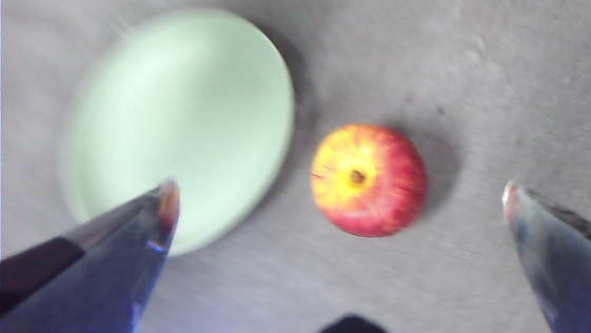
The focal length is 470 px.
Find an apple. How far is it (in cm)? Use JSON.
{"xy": [369, 173], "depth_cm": 27.5}
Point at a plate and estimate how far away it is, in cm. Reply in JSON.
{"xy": [188, 101], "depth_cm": 40.1}
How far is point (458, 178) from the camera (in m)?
0.319
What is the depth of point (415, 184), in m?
0.273
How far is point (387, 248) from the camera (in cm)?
31.9
